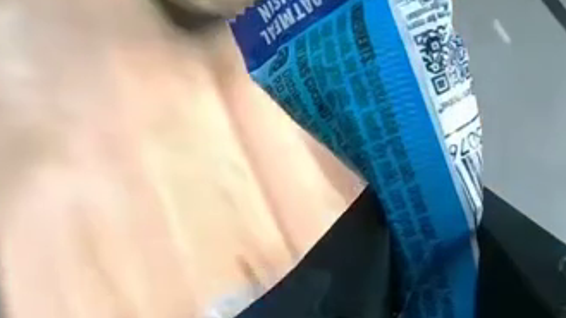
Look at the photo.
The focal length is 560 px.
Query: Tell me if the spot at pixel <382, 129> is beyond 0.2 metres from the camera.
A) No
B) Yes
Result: A) No
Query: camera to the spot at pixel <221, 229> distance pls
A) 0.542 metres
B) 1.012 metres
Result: A) 0.542 metres
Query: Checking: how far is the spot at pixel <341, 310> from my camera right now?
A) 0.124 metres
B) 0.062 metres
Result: B) 0.062 metres
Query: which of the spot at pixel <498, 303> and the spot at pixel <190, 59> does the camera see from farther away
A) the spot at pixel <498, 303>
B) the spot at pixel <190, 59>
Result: B) the spot at pixel <190, 59>
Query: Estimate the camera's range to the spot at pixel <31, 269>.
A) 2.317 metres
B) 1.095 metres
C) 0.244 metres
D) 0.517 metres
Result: D) 0.517 metres
